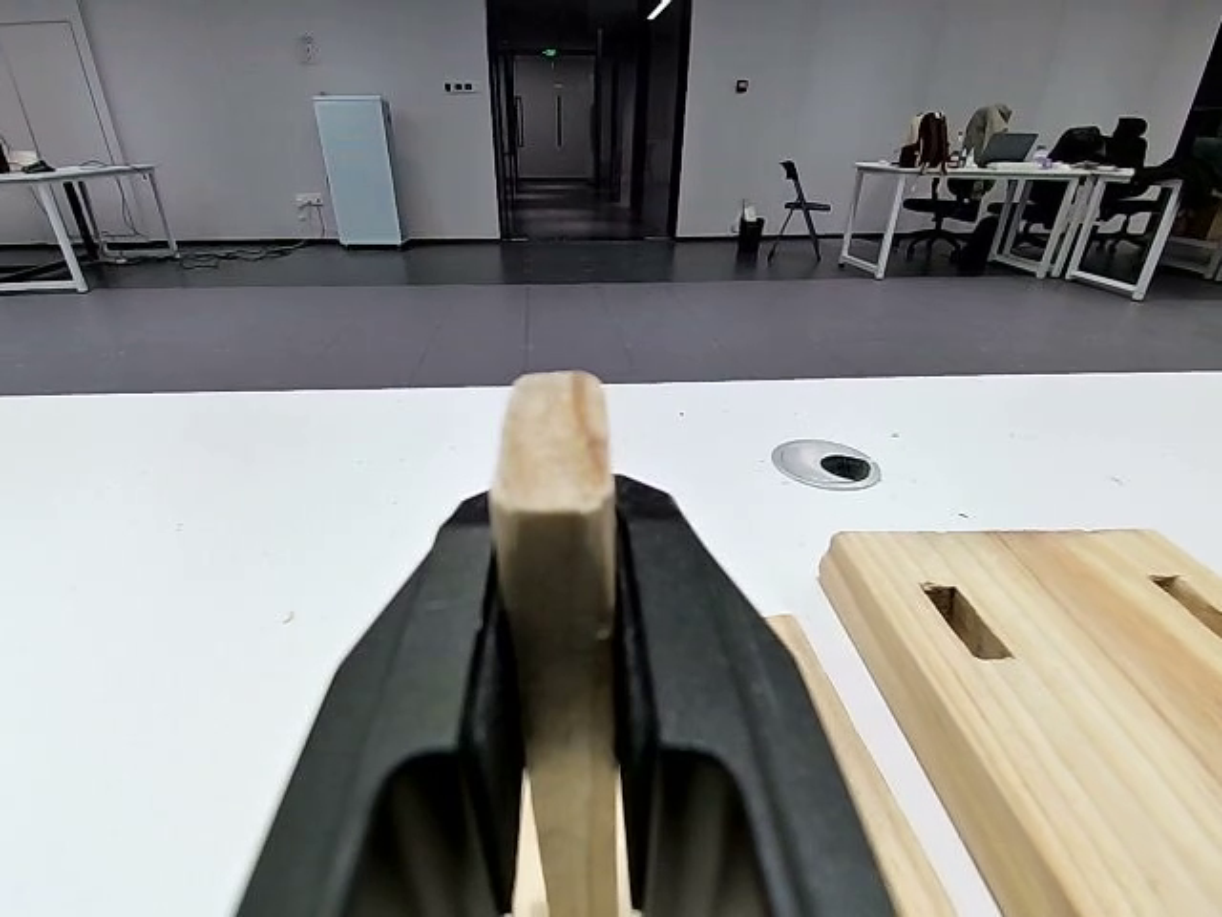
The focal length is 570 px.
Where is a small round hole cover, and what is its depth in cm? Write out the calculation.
Position in the image: (816, 463)
Opposite edges: (772, 454), (878, 475)
Span in the image = sqrt((878 - 772)**2 + (475 - 454)**2) = 108 px
True span ~ 6.2 cm
Depth = focal length * true span / span in the image = 570 * 6.2 / 108 = 32.7 cm
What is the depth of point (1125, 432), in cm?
39.5
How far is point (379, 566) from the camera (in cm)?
26.4
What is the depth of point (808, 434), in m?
0.38
